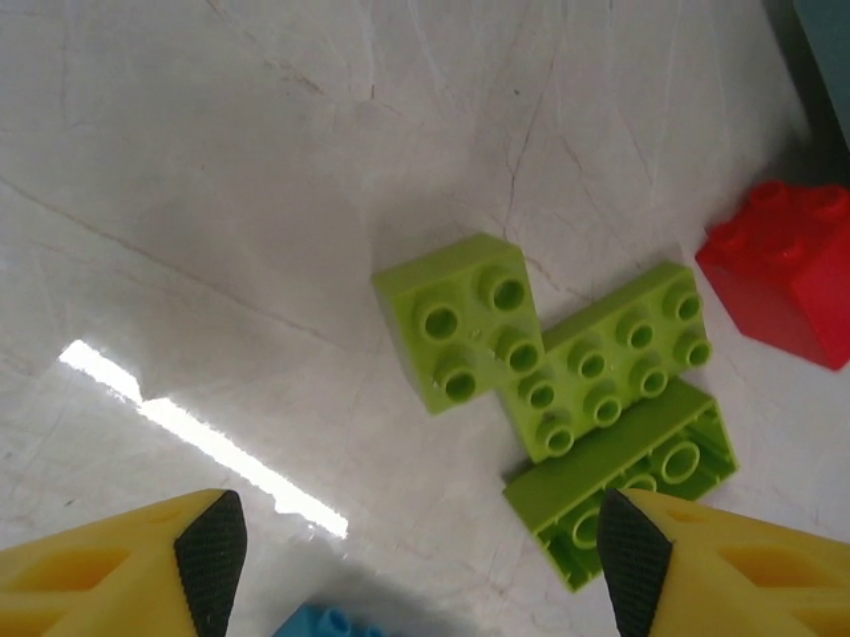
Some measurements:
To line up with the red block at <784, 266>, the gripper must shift right.
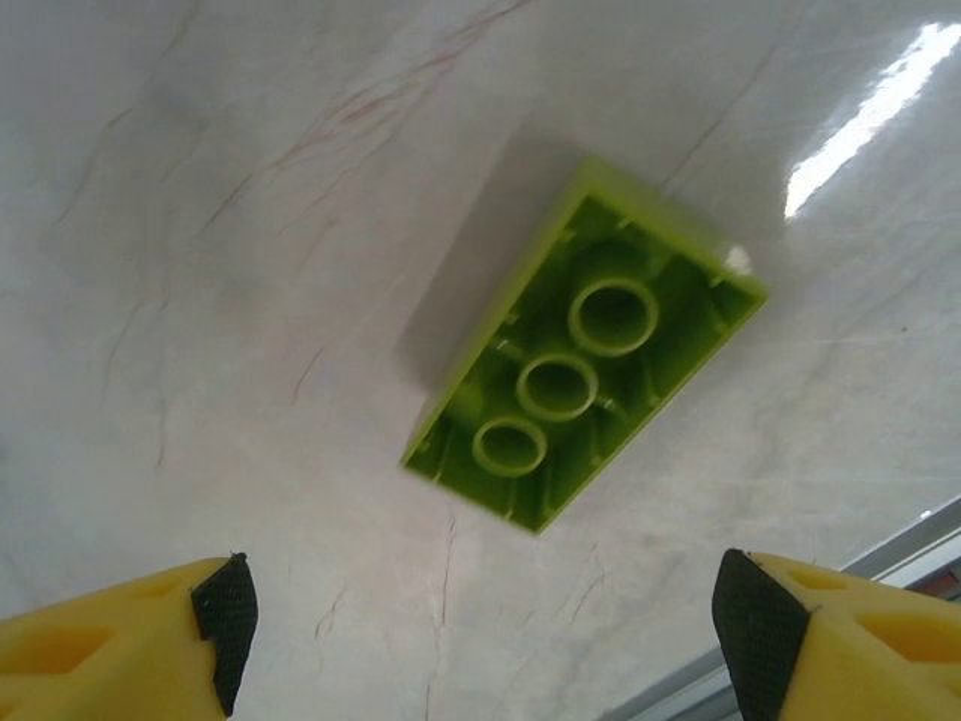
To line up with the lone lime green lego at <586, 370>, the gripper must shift right.
